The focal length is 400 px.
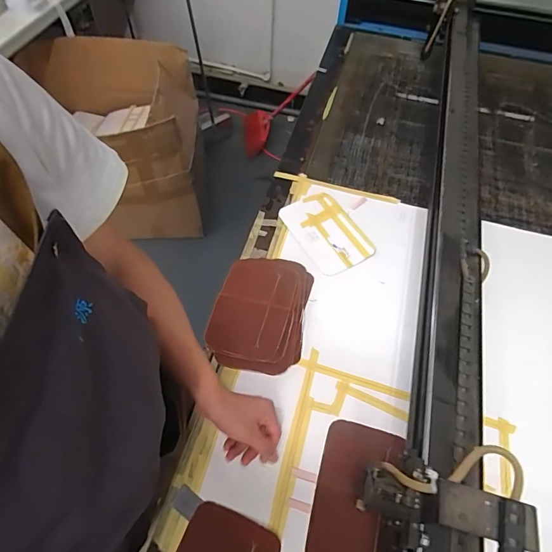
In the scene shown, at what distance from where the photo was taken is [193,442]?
59.7 cm

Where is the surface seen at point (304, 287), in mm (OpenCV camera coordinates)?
(53, 22, 746)

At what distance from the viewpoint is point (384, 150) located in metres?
0.956

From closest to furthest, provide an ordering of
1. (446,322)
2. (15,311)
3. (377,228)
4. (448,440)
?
(15,311)
(448,440)
(446,322)
(377,228)

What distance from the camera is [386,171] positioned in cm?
93.5

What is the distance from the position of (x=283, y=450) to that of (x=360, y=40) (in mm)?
1181

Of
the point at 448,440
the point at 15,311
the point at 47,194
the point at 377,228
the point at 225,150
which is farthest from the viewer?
the point at 225,150

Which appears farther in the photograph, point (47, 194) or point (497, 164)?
point (497, 164)

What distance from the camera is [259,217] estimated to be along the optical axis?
83.5 cm

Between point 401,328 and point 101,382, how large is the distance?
53.9 cm

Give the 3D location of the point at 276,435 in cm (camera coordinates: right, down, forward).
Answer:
(0.1, 23.3, 57.7)

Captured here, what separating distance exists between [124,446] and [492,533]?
347mm

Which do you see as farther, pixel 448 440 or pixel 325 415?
pixel 325 415

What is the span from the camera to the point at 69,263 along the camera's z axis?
0.291 meters

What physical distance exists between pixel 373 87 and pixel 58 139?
0.957 metres

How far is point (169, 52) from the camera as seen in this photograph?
4.595 feet

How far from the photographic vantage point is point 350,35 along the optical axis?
124.2 cm

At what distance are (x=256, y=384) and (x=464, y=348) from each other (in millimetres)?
327

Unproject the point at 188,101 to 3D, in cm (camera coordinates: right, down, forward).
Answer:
(-32.6, -65.2, 147.7)

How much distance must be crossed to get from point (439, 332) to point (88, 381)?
440 millimetres

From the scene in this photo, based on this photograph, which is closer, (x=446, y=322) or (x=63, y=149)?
(x=63, y=149)

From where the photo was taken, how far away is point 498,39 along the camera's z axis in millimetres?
1188

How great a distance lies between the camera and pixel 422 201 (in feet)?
2.871
